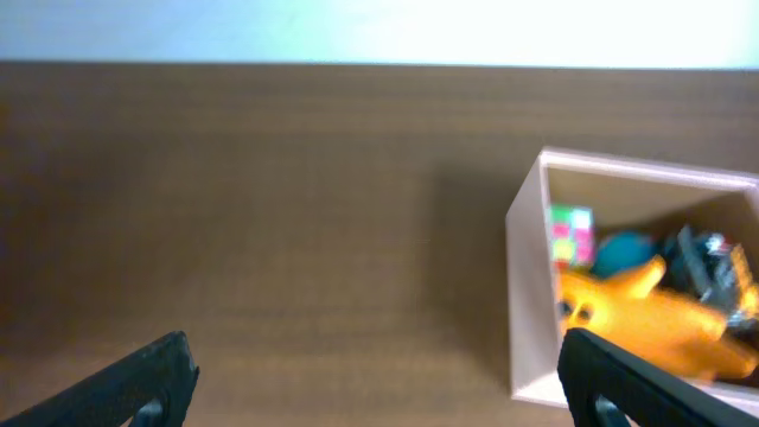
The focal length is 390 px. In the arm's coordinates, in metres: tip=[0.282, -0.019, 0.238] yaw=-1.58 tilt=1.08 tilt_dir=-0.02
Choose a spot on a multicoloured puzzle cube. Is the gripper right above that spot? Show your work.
Multicoloured puzzle cube: at (571, 217)
Spot straight below the gripper: below the image
Gap right in the image ~ 0.182 m
Gap up in the image ~ 0.181 m
Image right, in the arm's axes = (cos(yaw), sin(yaw)) = (cos(-1.58), sin(-1.58)) = (-0.009, -1.000)
Image up, in the arm's axes = (-sin(yaw), cos(yaw)) = (1.000, -0.009)
Move = gap right * image right + gap up * image up = 0.182 * (-0.009, -1.000) + 0.181 * (1.000, -0.009) = (0.179, -0.184) m
New position = tip + move = (0.282, -0.019) + (0.179, -0.184) = (0.461, -0.203) m
Length of the move = sqrt(0.179**2 + (-0.184)**2) = 0.257 m
Lined up (within 0.02 m)? 0.257 >= 0.02, so no
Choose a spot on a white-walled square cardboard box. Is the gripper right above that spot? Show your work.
White-walled square cardboard box: at (644, 195)
Spot straight below the gripper: below the image
Gap right in the image ~ 0.249 m
Gap up in the image ~ 0.196 m
Image right, in the arm's axes = (cos(yaw), sin(yaw)) = (cos(-1.58), sin(-1.58)) = (-0.009, -1.000)
Image up, in the arm's axes = (-sin(yaw), cos(yaw)) = (1.000, -0.009)
Move = gap right * image right + gap up * image up = 0.249 * (-0.009, -1.000) + 0.196 * (1.000, -0.009) = (0.194, -0.251) m
New position = tip + move = (0.282, -0.019) + (0.194, -0.251) = (0.476, -0.270) m
Length of the move = sqrt(0.194**2 + (-0.251)**2) = 0.317 m
Lined up (within 0.02 m)? 0.317 >= 0.02, so no
